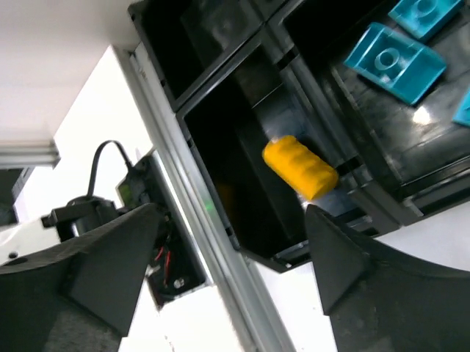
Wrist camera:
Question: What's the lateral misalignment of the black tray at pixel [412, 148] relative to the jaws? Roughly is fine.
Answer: Right 0.14 m.

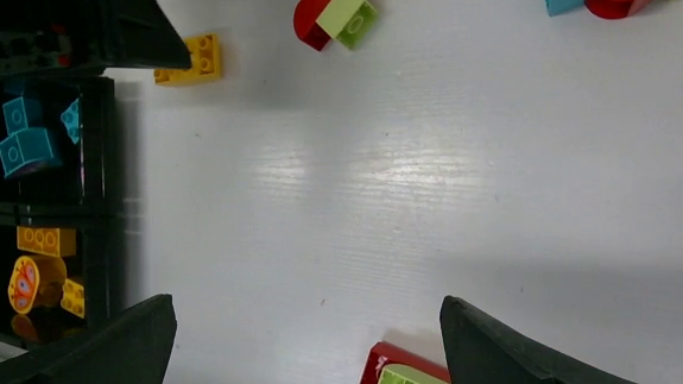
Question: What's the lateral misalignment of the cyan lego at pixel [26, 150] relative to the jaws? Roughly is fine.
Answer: Left 0.27 m.

